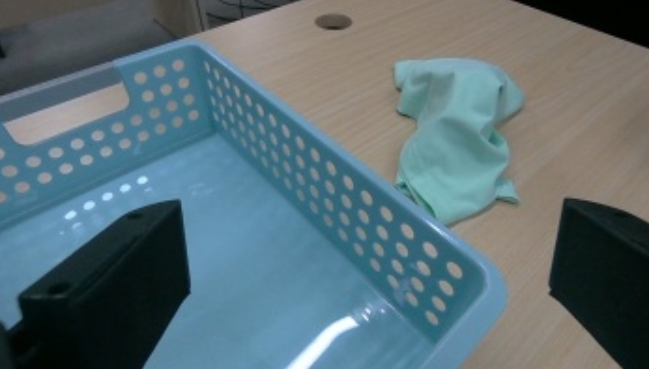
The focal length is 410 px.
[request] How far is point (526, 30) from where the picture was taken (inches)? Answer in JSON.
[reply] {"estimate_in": 20.4}
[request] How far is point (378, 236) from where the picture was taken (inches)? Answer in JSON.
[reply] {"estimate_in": 9.1}
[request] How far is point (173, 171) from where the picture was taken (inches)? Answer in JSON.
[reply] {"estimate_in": 13.2}
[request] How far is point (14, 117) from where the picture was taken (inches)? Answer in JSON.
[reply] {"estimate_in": 10.7}
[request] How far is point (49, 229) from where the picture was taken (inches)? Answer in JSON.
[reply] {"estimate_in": 11.6}
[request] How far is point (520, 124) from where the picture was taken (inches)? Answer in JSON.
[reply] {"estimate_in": 15.0}
